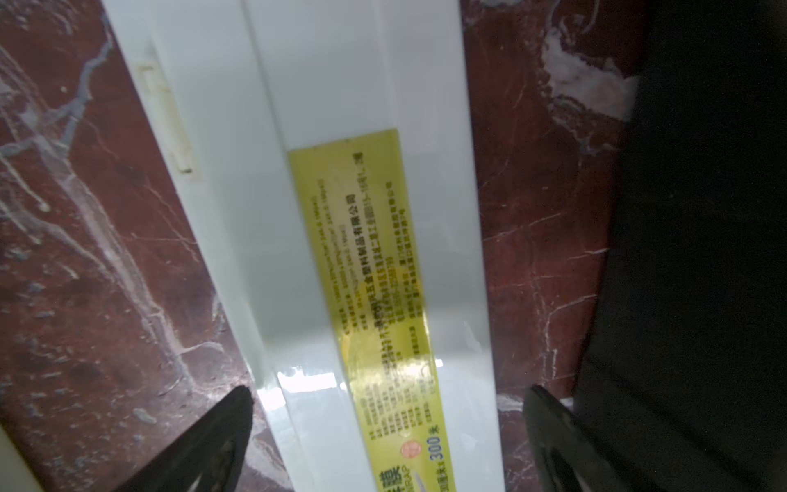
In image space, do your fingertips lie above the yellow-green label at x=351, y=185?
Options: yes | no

no

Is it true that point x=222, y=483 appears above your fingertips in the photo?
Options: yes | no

no

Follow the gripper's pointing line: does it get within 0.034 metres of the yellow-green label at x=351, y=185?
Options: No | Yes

No

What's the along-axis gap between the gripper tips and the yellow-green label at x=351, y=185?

1.4 centimetres

